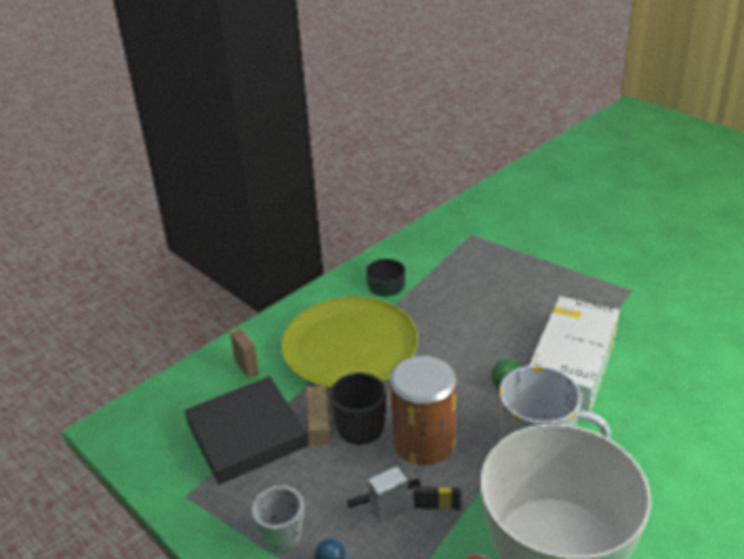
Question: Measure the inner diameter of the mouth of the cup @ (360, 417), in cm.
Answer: 5.9

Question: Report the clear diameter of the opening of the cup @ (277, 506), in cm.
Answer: 4.7

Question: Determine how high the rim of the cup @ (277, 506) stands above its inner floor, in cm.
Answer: 5.0

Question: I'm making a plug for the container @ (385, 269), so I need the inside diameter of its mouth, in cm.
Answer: 5.7

